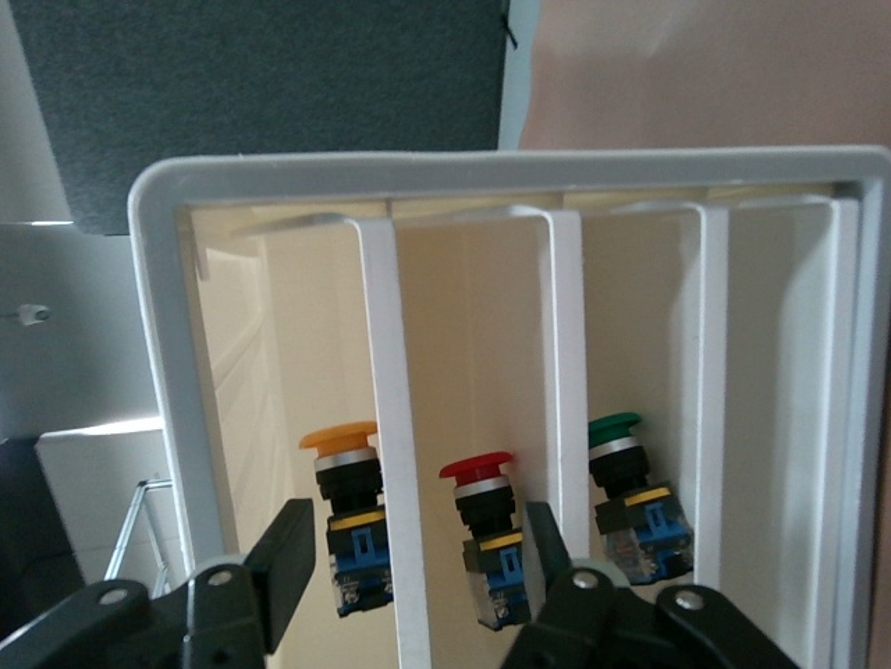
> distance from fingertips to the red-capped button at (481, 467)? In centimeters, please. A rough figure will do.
10 centimeters
